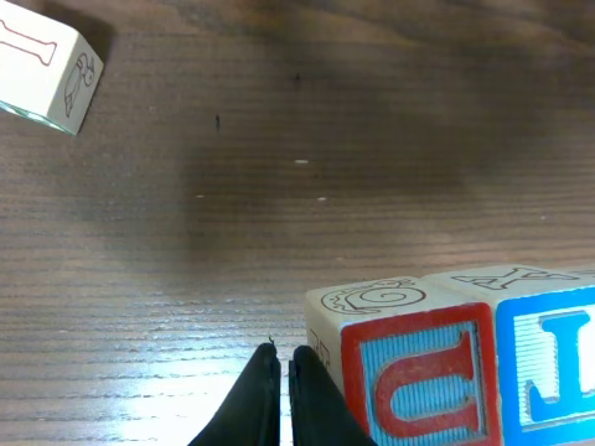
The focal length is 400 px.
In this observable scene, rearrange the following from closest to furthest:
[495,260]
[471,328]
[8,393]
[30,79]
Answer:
[471,328], [30,79], [8,393], [495,260]

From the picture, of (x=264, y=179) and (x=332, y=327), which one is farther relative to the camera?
(x=264, y=179)

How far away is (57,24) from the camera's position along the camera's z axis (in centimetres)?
12.5

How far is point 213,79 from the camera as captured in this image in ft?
0.534

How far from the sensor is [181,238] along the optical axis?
6.28 inches

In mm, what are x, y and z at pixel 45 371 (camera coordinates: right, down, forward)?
(-96, 57, 150)

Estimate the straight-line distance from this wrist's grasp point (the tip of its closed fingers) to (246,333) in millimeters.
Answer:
72

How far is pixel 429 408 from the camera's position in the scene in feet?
0.269

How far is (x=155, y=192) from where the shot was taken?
0.518 feet

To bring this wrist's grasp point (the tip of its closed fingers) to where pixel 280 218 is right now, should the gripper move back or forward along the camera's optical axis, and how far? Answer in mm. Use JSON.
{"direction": "forward", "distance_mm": 72}

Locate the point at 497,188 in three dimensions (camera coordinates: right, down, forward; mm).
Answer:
(91, -16, 185)

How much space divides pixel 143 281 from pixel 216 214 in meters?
0.039

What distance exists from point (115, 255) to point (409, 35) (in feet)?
0.511

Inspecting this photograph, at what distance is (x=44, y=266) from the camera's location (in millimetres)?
150

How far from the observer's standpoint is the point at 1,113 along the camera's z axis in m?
0.148

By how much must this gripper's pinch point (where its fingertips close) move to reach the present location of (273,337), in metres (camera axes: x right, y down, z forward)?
(-0.006, 0.013, 0.070)

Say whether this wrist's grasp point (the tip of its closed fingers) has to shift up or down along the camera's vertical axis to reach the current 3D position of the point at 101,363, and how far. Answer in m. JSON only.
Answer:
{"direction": "down", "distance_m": 0.021}

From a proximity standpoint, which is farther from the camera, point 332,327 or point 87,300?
point 87,300

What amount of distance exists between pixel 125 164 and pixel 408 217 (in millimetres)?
120

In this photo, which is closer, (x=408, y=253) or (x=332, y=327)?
(x=332, y=327)

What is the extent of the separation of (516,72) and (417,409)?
17.0 centimetres

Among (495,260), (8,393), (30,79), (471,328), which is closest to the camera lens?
(471,328)

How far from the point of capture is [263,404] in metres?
0.066

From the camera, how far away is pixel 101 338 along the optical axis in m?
0.153

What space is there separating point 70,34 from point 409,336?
134 millimetres

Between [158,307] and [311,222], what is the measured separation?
7.1 cm

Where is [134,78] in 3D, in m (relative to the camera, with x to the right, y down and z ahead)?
(-0.065, -0.057, 0.157)
